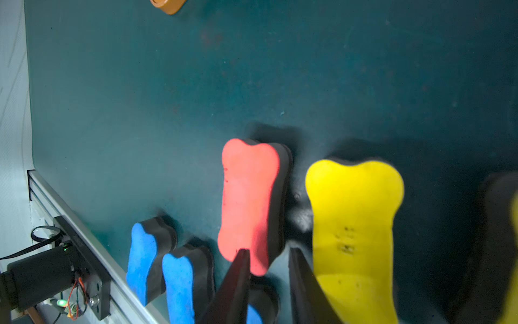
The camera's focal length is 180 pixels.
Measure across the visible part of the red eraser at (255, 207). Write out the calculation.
Physical size: about 3.7 cm
Opposite edges: (222, 204), (283, 210)
Size in the image = sqrt((283 - 222)^2 + (210 - 204)^2) = 61 px
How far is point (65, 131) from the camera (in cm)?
29.5
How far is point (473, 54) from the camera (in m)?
0.071
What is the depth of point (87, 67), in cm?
24.0
